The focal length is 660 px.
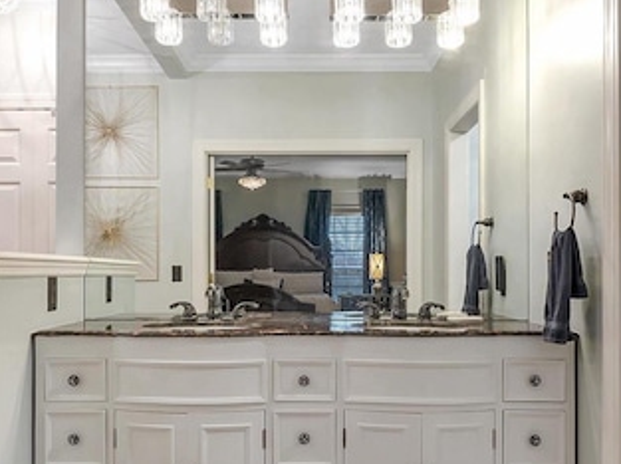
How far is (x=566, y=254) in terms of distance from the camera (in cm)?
212

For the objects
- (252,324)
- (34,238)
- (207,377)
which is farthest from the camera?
(34,238)

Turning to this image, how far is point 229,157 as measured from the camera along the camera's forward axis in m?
2.87

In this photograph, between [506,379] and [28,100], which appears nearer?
[506,379]

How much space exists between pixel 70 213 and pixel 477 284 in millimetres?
1774

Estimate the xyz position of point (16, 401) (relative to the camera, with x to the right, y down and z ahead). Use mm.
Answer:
(-954, 553, 2126)

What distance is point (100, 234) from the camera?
287 centimetres

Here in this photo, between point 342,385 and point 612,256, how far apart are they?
953mm

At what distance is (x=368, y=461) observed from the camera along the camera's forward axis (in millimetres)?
2218

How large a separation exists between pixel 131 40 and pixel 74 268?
3.41ft

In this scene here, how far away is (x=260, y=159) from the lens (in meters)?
2.85

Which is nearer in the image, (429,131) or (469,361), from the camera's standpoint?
(469,361)

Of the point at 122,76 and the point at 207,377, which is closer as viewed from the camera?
the point at 207,377

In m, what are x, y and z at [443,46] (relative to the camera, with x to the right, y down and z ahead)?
(0.57, -0.79, 2.91)

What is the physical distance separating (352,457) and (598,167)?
1238mm

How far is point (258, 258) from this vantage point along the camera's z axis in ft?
9.30

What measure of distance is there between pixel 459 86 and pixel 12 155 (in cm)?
270

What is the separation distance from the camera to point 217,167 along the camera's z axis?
2866 millimetres

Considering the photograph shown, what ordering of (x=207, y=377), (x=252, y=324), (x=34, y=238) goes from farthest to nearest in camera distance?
1. (x=34, y=238)
2. (x=252, y=324)
3. (x=207, y=377)

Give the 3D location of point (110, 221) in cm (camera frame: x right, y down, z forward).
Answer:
(-87, -4, 288)

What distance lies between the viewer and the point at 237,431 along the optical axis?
87.1 inches

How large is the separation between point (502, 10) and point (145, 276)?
6.26ft

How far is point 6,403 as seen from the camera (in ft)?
6.75
